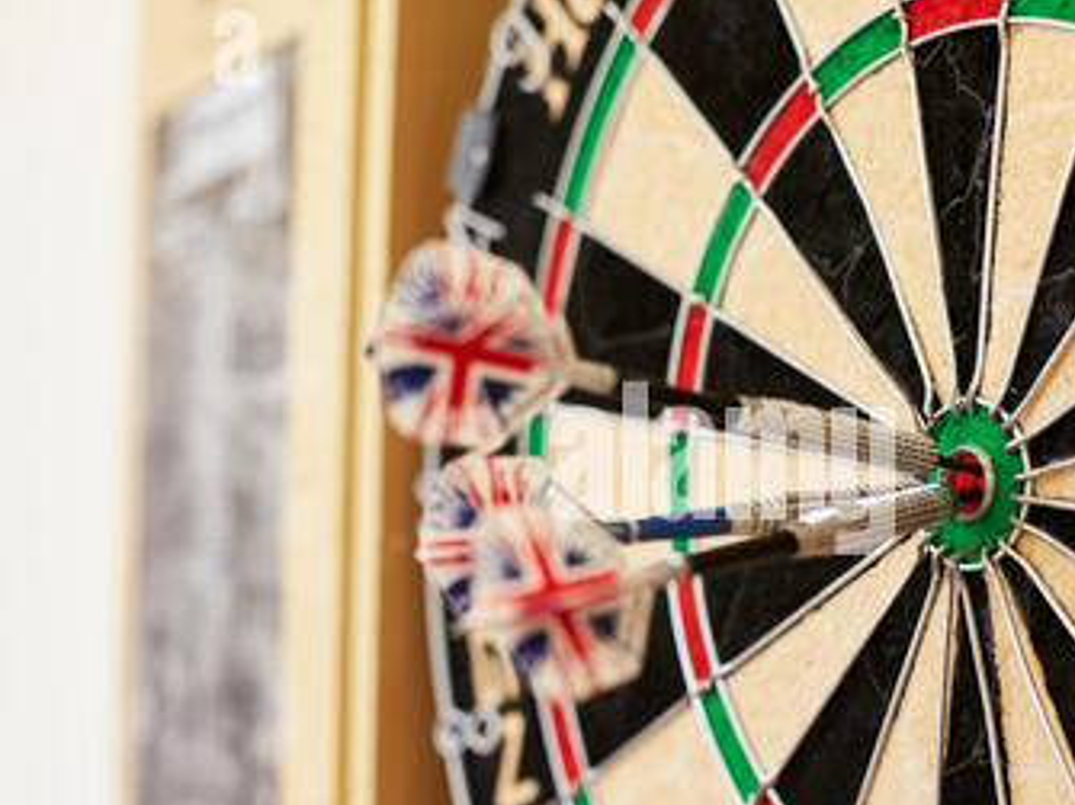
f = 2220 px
How wide does the hand have to open to take the dart shaft located at (774, 421)? I need it in mm.
=> 8 millimeters
What's the depth to the dart located at (527, 364)?
[A] 257 millimeters [B] 449 millimeters
=> [B]
